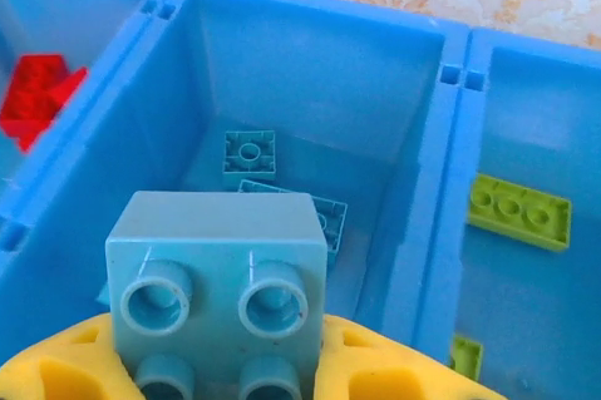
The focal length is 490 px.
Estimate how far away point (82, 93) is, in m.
0.23
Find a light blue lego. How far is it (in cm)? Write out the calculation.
Position in the image: (217, 273)
Edge pixels: (114, 327), (321, 329)
Size in the image = sqrt((321 - 114)^2 + (329 - 327)^2) = 207 px
Real size ≈ 3.1 cm
Distance = focal length * real size / size in the image = 490 * 3.1 / 207 = 7.3 cm
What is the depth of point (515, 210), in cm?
28.7
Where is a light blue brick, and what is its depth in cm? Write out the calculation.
Position in the image: (250, 158)
Edge pixels: (225, 159), (275, 159)
Size in the image = 275 - 225 = 50 px
Real size ≈ 3.1 cm
Distance = focal length * real size / size in the image = 490 * 3.1 / 50 = 30.4 cm
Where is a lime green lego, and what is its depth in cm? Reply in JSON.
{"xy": [535, 217], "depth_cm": 28.6}
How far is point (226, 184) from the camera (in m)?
0.31
